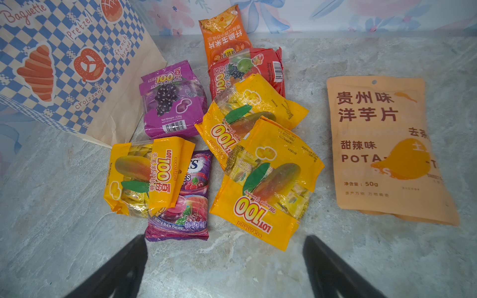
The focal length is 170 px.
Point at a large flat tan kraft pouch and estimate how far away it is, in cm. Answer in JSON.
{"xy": [381, 144], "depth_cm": 28.2}
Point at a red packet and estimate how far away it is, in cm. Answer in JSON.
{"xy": [247, 66], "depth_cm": 36.8}
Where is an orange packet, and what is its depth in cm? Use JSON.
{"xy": [224, 33], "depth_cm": 43.5}
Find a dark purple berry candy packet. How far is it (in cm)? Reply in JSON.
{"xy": [185, 206], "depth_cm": 31.6}
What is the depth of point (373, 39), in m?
0.402
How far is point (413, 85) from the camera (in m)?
0.329
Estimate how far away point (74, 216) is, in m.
0.390
